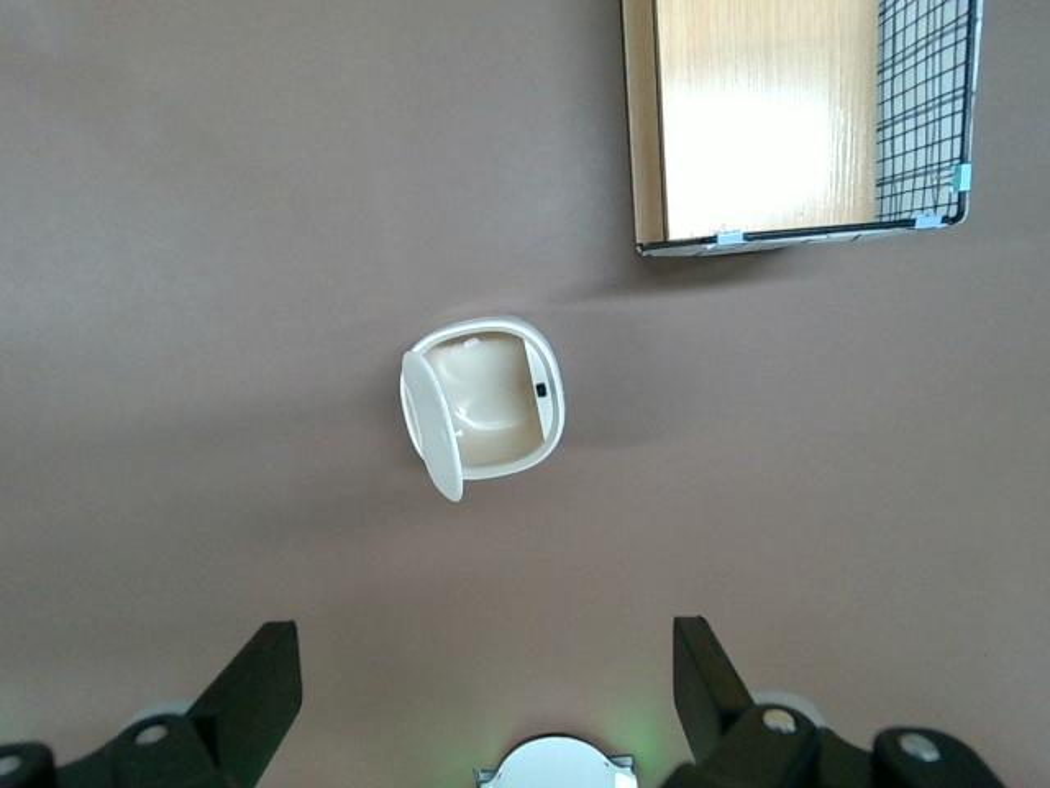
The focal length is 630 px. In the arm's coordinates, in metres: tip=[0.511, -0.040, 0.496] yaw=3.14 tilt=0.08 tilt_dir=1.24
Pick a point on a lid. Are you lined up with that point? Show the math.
Lid: at (429, 406)
Where the gripper would land: (533, 368)
Gap right in the picture ≈ -0.087 m
Gap up in the picture ≈ -0.028 m
Picture right, in the arm's axes = (cos(yaw), sin(yaw)) = (cos(3.14), sin(3.14)) = (-1.000, 0.002)
Picture up, in the arm's axes = (-sin(yaw), cos(yaw)) = (-0.002, -1.000)
Move = gap right × picture right + gap up × picture up = -0.087 × (-1.000, 0.002) + (-0.028) × (-0.002, -1.000) = (0.087, 0.028) m
New position = tip + move = (0.511, -0.040) + (0.087, 0.028) = (0.598, -0.012) m
Distance to move = √(0.087² + 0.028²) = 0.091 m
Lined up (within 0.02 m)? 0.091 ≥ 0.02, so no
